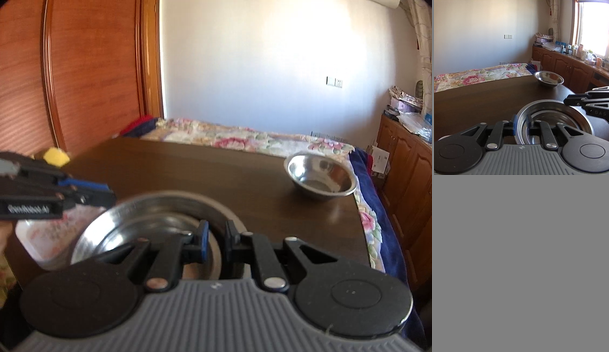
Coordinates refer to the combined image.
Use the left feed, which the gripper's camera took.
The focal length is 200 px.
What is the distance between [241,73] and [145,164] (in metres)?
1.846

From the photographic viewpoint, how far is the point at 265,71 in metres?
1.781

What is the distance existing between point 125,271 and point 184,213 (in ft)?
0.388

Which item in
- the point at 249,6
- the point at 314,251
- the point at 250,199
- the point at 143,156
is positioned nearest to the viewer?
the point at 314,251

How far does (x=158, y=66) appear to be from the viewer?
2060 millimetres

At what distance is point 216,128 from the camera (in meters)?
1.437

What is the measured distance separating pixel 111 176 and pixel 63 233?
0.177 meters

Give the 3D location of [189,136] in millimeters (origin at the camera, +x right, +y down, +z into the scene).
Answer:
(-183, -265, 1292)

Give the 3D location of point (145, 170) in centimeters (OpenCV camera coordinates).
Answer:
(-14.6, -1.2, 38.7)

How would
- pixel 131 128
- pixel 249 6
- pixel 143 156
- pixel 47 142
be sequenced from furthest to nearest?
pixel 249 6
pixel 131 128
pixel 47 142
pixel 143 156

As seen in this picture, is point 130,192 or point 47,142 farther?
point 47,142

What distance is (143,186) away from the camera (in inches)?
13.42

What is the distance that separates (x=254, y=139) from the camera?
4.117 feet

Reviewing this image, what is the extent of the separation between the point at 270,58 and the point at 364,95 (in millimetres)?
1044

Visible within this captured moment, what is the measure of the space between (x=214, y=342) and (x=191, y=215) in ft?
0.466

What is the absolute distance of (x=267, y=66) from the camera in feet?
5.737

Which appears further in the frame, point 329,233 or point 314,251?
point 329,233

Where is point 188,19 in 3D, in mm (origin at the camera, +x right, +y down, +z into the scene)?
(-326, -1781, 1714)

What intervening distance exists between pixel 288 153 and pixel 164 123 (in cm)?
90.4

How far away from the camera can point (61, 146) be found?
2.583 feet

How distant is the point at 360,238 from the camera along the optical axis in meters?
0.223

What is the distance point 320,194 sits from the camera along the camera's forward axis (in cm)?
25.6
